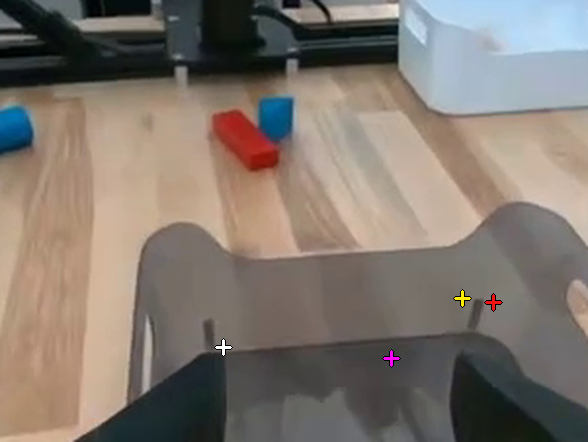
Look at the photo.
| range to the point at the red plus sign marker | 33.8 cm |
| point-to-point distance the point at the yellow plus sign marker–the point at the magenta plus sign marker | 5.1 cm |
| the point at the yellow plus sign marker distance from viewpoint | 34.3 cm |
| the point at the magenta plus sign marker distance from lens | 33.4 cm |
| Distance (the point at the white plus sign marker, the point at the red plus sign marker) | 14.6 cm |
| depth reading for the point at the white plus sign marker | 33.6 cm |
